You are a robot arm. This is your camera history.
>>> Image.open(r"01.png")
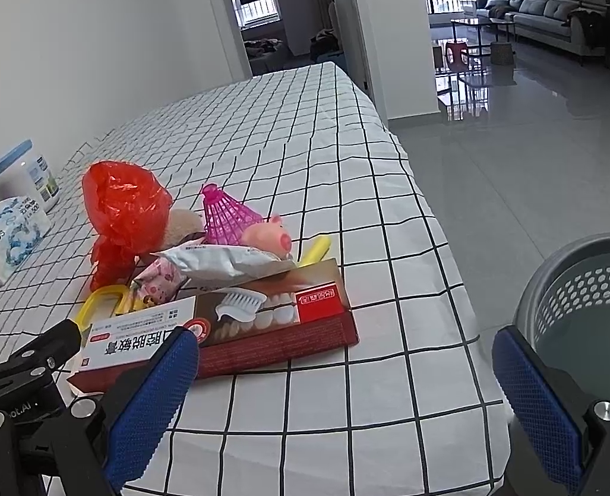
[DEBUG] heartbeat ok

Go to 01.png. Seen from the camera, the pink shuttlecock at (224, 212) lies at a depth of 33.9 cm.
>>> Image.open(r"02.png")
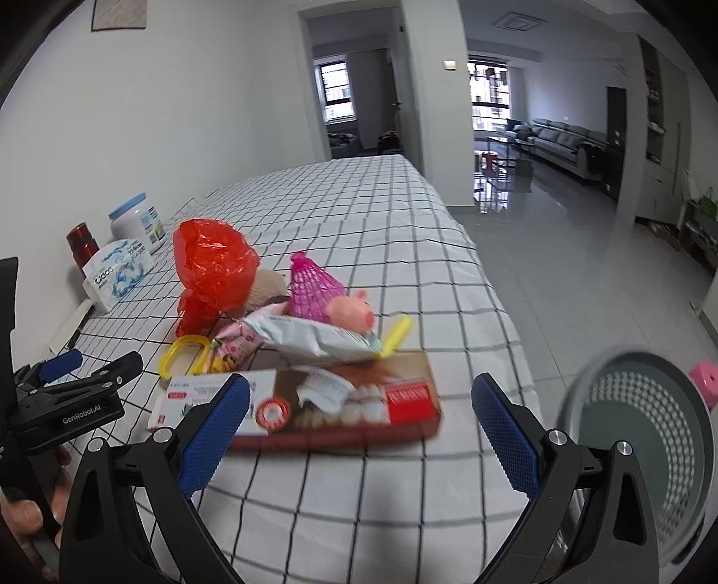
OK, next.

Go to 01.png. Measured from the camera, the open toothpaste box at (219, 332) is 22.5 cm away.
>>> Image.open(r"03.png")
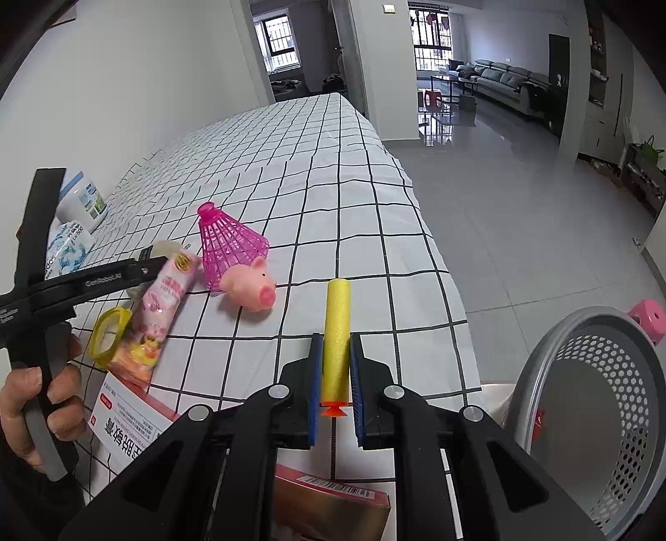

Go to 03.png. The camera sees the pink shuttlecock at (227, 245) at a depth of 19.4 cm.
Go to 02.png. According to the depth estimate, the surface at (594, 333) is 103.2 cm from the camera.
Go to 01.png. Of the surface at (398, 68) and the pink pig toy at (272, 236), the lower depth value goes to the pink pig toy at (272, 236).
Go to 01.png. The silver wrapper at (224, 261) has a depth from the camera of 26.2 cm.
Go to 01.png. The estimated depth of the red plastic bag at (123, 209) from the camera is 28.7 cm.
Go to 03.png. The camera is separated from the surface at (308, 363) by 9.8 cm.
